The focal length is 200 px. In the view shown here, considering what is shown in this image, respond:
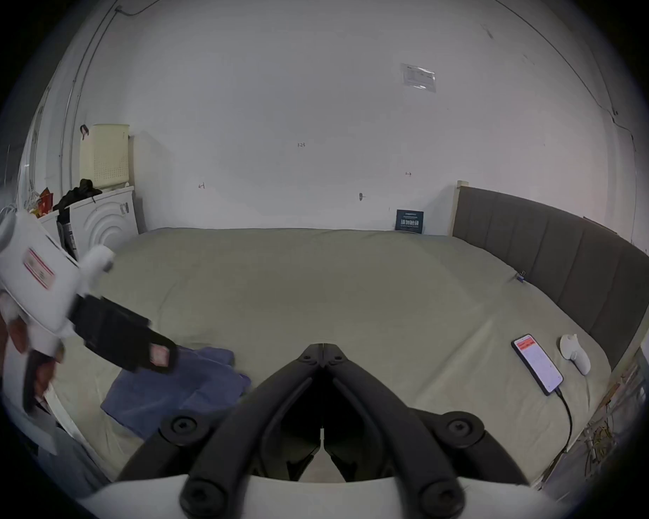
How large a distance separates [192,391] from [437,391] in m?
0.360

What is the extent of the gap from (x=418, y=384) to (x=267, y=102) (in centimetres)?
131.8

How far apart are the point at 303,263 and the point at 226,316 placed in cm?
31.4

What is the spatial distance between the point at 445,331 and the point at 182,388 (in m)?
0.474

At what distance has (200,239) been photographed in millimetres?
876

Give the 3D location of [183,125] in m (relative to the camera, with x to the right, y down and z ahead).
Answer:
(-0.905, -0.862, 0.879)

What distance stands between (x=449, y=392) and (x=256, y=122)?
131.9 centimetres

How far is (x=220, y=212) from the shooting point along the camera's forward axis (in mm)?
1113

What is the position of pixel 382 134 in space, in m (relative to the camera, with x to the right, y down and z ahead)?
(0.318, -0.685, 0.926)

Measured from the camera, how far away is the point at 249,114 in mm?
886

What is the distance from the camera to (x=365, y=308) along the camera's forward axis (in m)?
0.434

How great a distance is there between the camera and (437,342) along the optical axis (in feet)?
1.073

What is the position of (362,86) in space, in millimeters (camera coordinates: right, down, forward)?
(208, -954, 813)

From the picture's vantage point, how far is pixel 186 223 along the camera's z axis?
1140mm

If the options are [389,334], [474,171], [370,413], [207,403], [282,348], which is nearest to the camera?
[370,413]

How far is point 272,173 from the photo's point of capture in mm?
1026

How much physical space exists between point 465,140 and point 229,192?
1.493 m

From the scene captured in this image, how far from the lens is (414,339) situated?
34.2 centimetres

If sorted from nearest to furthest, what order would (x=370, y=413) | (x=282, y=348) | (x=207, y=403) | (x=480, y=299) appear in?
(x=370, y=413), (x=207, y=403), (x=282, y=348), (x=480, y=299)

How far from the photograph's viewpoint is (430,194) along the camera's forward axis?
1.045 meters

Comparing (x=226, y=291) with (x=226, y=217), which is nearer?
(x=226, y=291)

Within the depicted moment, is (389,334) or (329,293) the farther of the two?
(329,293)

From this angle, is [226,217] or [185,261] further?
[226,217]
